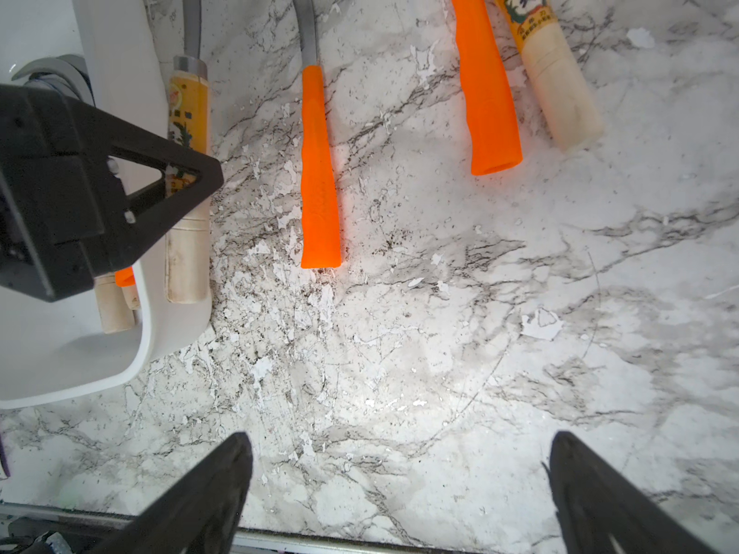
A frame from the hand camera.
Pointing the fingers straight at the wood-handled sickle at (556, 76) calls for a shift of 4 in right and 4 in up.
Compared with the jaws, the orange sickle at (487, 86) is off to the right.
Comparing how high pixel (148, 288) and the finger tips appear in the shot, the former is higher.
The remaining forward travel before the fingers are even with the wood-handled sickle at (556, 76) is 5 in.
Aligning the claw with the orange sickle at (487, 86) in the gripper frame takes 2 in right and 4 in up.
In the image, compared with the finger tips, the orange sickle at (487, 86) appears higher.
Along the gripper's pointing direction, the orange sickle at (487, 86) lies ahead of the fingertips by 6 in.
